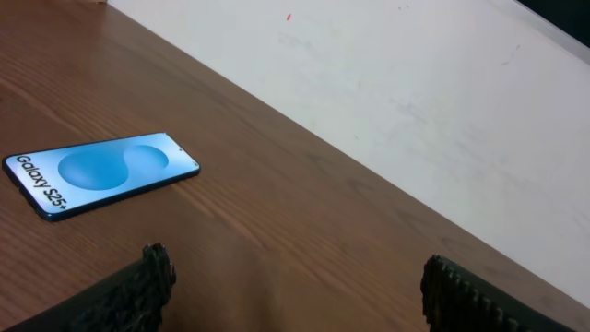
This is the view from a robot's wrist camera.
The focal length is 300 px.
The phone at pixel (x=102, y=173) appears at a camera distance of 28.3 cm.
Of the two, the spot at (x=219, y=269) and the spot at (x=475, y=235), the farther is the spot at (x=475, y=235).
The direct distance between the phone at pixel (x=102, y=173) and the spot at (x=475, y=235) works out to 68.3 cm.
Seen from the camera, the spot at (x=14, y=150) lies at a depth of 26.4 cm.
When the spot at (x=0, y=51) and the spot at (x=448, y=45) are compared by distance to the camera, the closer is the spot at (x=0, y=51).
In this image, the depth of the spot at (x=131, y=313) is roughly 7.9 cm.
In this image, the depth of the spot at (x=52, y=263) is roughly 21.3 cm.
